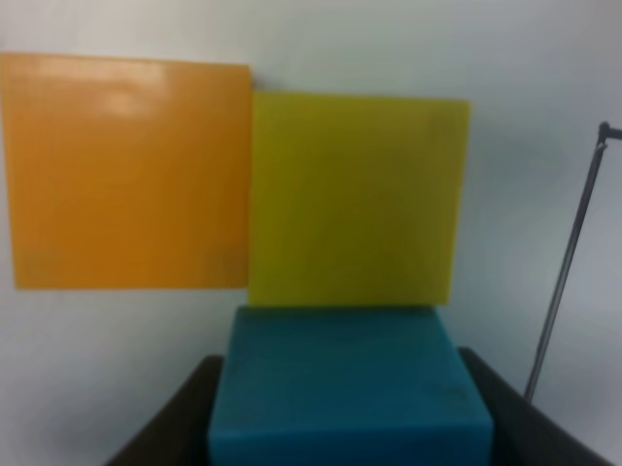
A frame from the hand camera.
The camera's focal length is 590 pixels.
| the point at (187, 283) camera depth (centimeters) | 11 |
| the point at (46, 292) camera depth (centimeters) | 14 |
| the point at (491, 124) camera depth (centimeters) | 15 |
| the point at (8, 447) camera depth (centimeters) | 15 |
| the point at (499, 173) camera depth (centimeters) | 15 |
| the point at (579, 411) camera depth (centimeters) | 10 |
